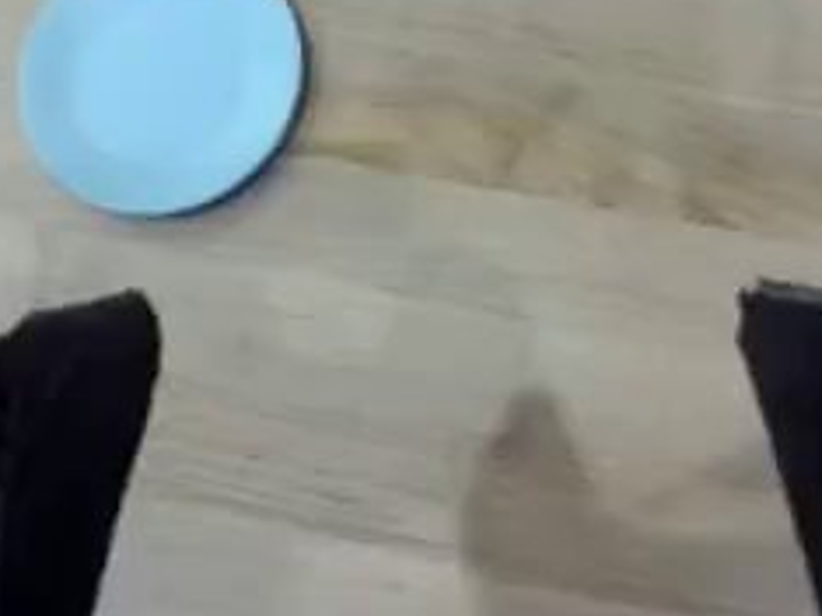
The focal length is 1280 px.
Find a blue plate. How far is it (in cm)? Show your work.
Location: (166, 36)
Edge pixels: (22, 77), (302, 77)
Apparent size = 302 - 22 = 280 px
Actual size ≈ 11.4 cm
Distance = focal length × actual size / apparent size = 1280 × 11.4 / 280 = 52.1 cm
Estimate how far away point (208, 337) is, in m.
0.48
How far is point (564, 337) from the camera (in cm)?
46.4
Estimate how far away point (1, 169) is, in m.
0.51
